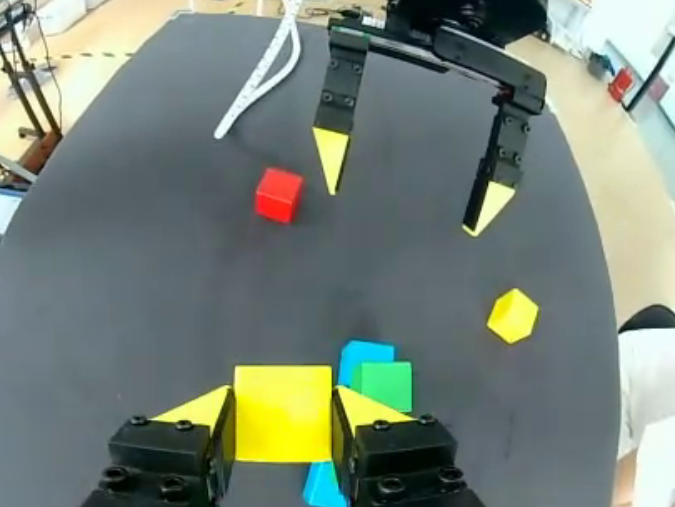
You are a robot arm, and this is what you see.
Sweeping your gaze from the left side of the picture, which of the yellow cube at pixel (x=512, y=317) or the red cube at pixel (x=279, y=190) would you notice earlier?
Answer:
the red cube
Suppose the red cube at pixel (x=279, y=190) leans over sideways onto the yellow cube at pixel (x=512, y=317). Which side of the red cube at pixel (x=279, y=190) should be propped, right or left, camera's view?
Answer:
right
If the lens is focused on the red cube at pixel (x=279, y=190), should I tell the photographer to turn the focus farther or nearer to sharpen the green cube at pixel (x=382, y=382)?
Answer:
nearer
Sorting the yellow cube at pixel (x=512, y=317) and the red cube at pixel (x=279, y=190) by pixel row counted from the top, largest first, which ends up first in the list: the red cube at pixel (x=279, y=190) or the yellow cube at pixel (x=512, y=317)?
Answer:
the yellow cube
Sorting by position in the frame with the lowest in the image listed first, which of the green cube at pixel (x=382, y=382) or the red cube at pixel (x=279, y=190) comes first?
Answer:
the green cube
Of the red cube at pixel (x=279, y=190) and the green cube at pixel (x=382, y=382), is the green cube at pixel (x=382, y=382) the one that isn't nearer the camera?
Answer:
no
